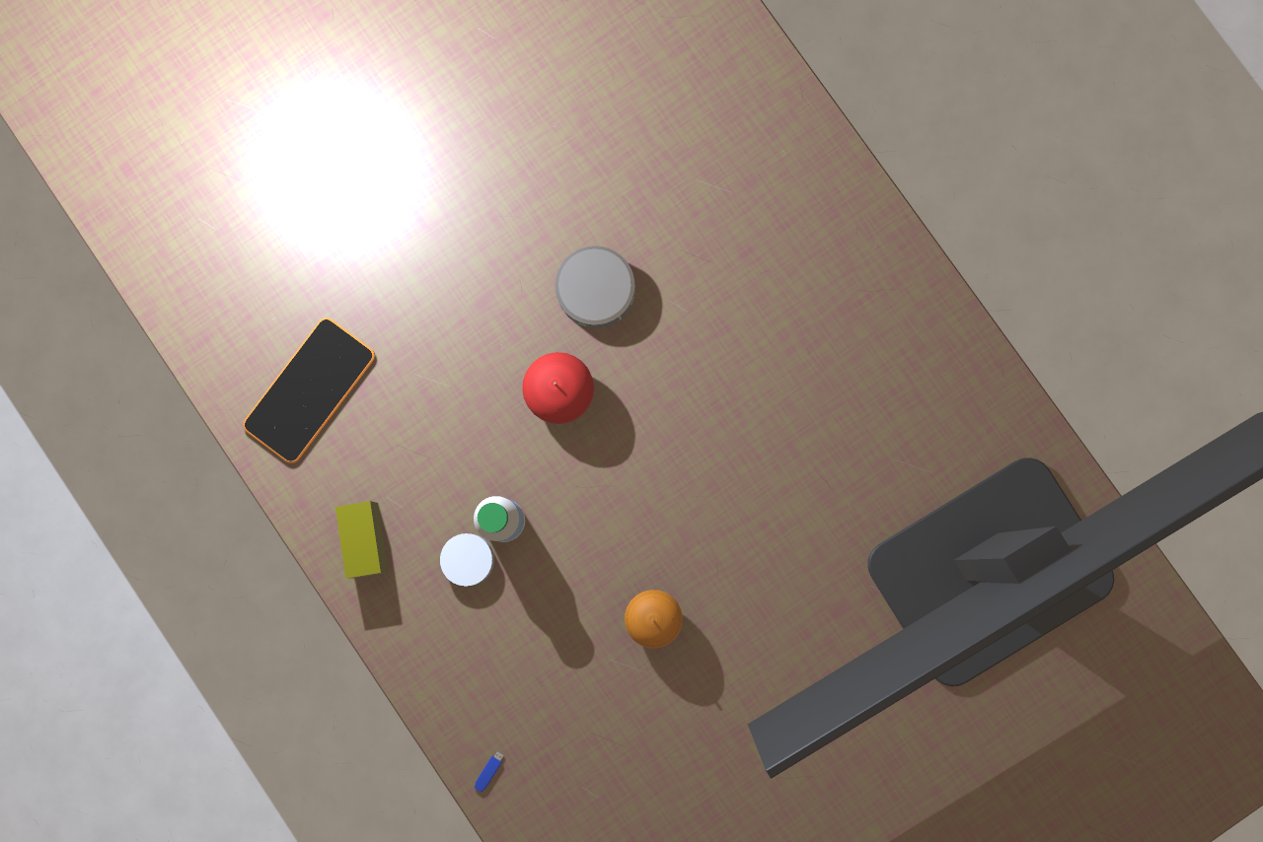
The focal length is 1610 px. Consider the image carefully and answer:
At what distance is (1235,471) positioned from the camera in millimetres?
1310

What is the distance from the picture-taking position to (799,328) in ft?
5.691

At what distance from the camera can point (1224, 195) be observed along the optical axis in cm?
240.7

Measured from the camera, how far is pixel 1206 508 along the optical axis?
1.250 m

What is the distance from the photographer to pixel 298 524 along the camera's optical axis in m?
1.734

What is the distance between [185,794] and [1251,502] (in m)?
1.626

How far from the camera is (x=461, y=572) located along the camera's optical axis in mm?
1703

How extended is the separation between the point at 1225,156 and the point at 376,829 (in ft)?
5.280

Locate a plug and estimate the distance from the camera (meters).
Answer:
(488, 772), 1.697 meters

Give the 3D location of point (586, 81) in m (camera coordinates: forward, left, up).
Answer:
(1.768, 0.049, 0.373)

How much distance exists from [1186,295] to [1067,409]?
9.76 inches

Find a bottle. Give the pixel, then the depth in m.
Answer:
(499, 519), 1.622 m

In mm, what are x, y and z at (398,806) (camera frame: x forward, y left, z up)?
(2365, 343, -567)

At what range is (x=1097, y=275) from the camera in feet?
7.881

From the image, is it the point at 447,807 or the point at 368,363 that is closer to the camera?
the point at 368,363

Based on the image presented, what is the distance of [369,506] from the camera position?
1.689 meters

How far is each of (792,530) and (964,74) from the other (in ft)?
3.352

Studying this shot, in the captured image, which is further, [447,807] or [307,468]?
[447,807]

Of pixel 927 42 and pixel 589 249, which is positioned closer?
pixel 589 249
